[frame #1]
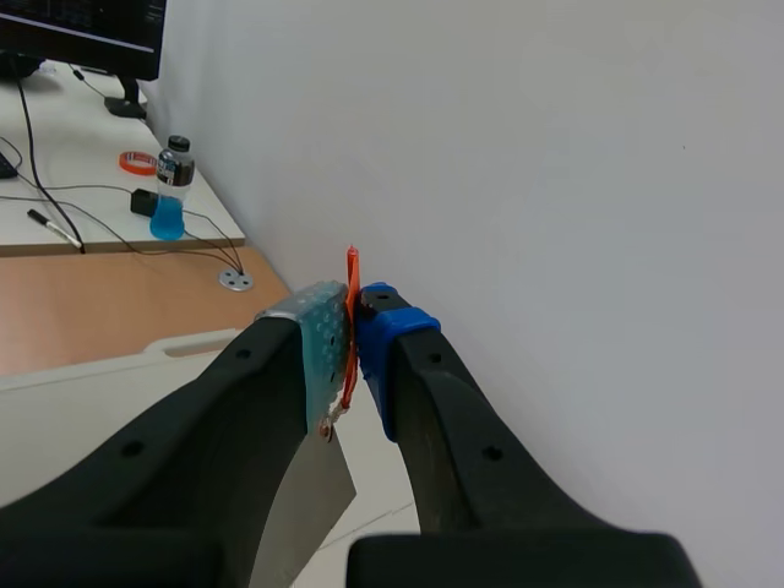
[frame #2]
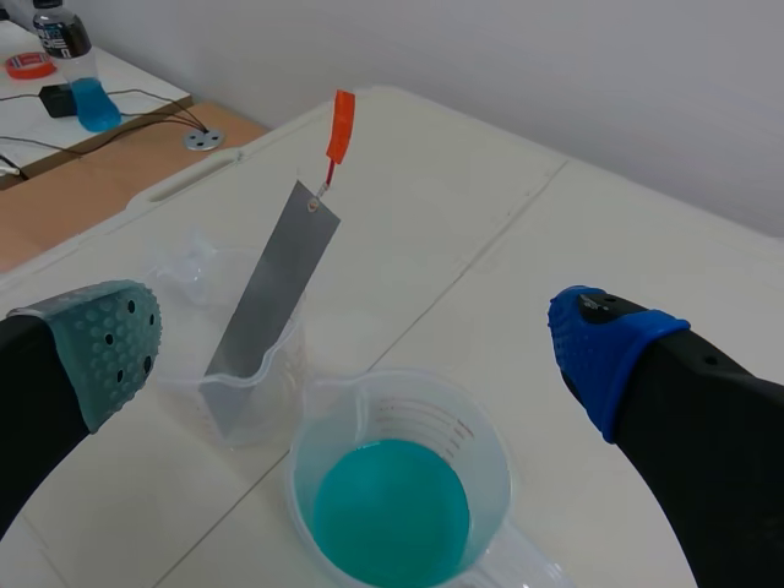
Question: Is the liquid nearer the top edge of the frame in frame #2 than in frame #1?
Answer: yes

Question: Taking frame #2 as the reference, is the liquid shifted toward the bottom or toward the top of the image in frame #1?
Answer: toward the bottom

